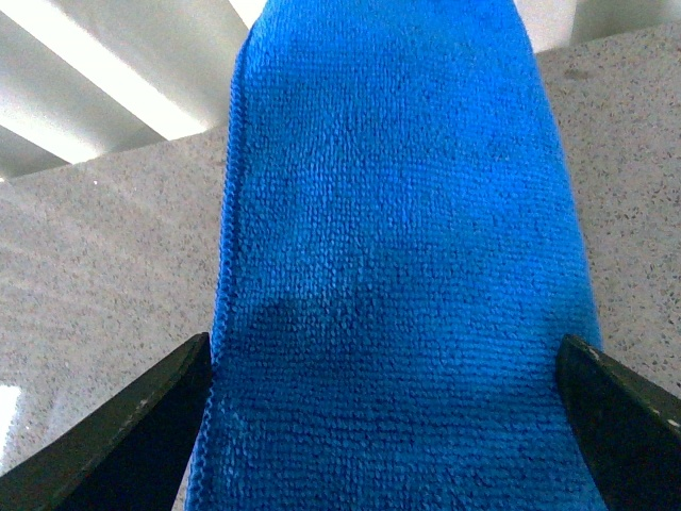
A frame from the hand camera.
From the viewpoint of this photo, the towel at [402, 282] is 103mm away.
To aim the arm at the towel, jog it 6mm to the right and 13mm up.
